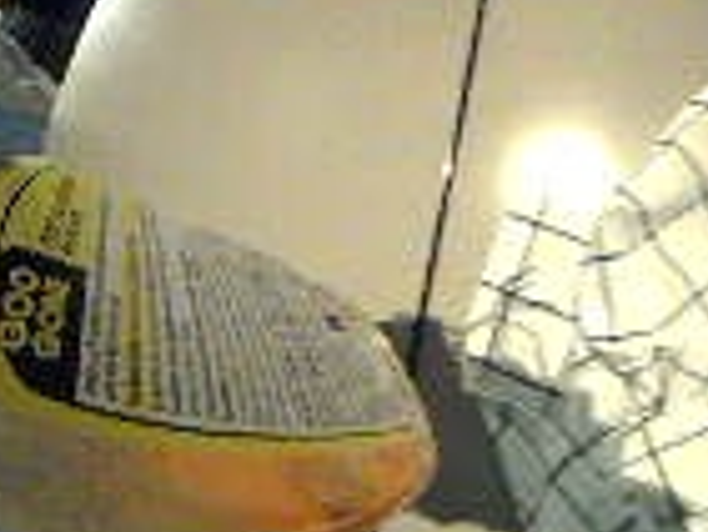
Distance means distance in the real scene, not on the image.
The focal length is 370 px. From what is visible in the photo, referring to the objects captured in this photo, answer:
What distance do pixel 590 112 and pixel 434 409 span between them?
0.268 metres

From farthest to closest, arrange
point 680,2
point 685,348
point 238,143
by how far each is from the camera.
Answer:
point 238,143 → point 680,2 → point 685,348

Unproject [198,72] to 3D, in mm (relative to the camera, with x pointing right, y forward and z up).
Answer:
(-208, 449, 248)

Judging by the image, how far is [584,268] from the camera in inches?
9.22

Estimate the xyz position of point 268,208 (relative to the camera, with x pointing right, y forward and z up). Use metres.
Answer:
(-0.084, 0.366, 0.056)

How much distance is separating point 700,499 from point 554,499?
0.107 meters

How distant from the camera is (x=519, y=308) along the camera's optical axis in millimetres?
258

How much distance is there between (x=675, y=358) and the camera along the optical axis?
188 millimetres

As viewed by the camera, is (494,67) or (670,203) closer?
(670,203)

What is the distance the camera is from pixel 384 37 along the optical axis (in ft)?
1.100

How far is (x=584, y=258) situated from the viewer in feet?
0.774

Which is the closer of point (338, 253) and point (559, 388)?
point (559, 388)

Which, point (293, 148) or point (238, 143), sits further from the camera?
point (238, 143)

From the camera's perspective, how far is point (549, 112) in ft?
0.871

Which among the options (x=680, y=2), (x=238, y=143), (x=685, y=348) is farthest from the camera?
(x=238, y=143)

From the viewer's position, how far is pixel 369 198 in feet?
1.051

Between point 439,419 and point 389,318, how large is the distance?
90 mm

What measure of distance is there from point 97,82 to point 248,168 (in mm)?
482

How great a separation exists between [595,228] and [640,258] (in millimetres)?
42

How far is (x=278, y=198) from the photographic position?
0.362 metres

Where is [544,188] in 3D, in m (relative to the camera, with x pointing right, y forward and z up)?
(0.143, 0.261, 0.060)

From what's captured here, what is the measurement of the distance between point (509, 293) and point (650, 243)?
112 mm

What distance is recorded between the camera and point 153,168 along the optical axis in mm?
461
